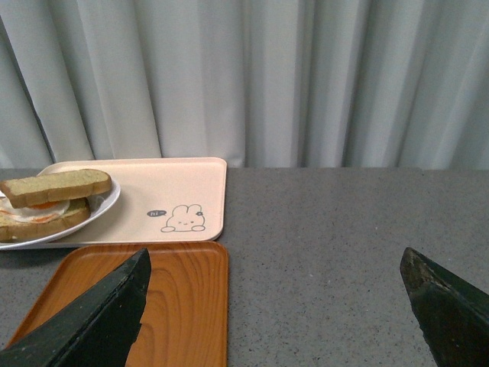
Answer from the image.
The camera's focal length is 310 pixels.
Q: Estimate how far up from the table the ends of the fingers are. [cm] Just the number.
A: 23.1
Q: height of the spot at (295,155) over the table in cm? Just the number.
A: 2.1
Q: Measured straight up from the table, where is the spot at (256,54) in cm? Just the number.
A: 22.0
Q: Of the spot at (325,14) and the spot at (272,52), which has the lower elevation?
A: spot at (272,52)
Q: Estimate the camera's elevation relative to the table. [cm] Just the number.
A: 30.3
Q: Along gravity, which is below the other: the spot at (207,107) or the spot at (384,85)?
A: spot at (207,107)
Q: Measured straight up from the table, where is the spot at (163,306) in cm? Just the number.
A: 0.0
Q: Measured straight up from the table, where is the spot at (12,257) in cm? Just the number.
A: 0.0
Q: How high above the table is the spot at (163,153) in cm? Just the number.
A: 2.3
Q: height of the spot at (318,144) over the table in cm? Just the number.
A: 3.9
